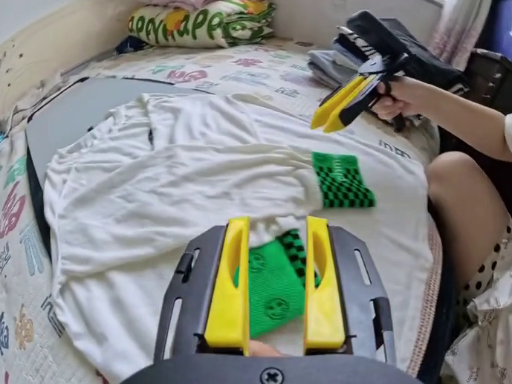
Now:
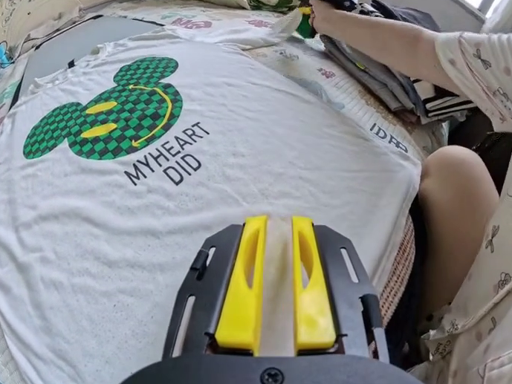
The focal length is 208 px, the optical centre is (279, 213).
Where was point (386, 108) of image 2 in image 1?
[384, 122]
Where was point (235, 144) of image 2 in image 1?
[292, 191]
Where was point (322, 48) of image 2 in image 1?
[311, 75]
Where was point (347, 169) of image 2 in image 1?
[376, 190]
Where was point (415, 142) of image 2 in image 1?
[414, 146]
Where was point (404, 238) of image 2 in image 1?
[429, 231]
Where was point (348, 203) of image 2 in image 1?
[385, 217]
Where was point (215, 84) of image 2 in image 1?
[249, 139]
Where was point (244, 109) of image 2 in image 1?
[284, 158]
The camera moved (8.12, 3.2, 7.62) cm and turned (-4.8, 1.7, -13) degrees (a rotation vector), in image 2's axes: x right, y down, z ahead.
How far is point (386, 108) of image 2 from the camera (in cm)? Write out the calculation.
Same point in image 1: (384, 122)
Lens distortion: too large to triangulate
Estimated depth ≈ 49.0 cm
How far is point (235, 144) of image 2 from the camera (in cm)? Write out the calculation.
Same point in image 1: (292, 191)
Lens distortion: small
Corrected for the turn = (292, 191) rotated by (4.8, -1.7, 13) degrees = (293, 176)
Disparity in x = 293 - 235 = 58 px
Pixels from centre = 293 - 279 = 14 px
Depth = (focal length · move right - pixels from centre · move ahead) / disparity = (208 · 8.12 - 14 · 7.62) / 58 = (1688.96 - 106.68) / 58 = 1582.28 / 58 = 27.3 cm
